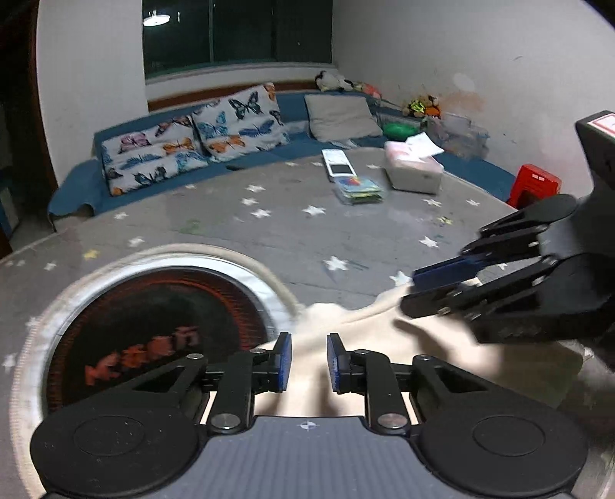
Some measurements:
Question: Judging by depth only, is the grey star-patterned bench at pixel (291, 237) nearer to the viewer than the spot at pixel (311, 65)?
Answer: Yes

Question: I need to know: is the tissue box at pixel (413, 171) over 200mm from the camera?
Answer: Yes

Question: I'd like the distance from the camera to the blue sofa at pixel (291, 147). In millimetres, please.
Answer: Approximately 1808mm

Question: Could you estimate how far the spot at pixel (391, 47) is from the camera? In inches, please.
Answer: Approximately 76.3in

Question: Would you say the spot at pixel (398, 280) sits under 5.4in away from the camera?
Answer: No

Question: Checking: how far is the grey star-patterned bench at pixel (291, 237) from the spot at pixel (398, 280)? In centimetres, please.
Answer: Approximately 13.0cm

